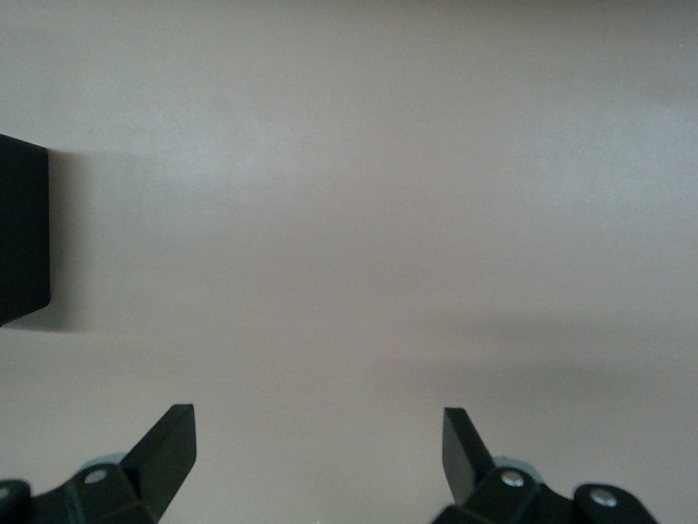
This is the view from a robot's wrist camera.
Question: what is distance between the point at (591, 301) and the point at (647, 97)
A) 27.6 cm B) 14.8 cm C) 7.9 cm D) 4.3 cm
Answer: A

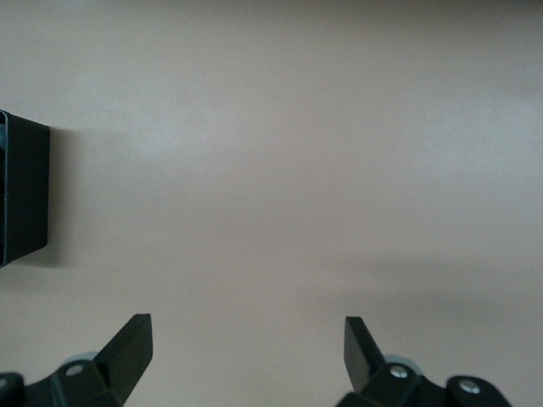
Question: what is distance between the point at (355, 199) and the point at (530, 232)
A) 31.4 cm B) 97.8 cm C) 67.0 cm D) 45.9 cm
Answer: A

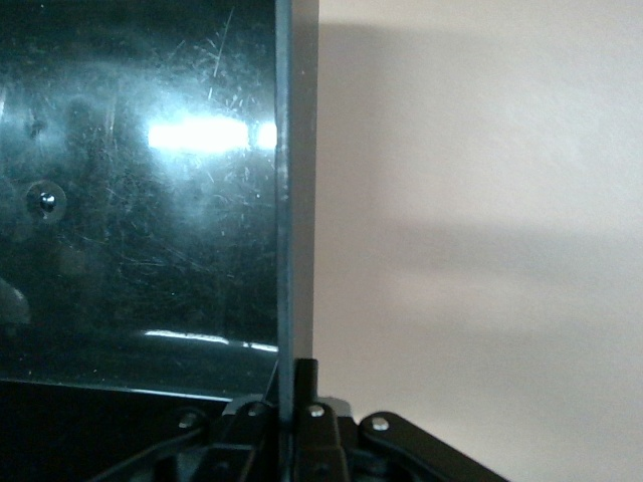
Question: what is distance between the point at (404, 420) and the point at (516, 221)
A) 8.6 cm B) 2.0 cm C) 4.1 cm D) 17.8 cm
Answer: D

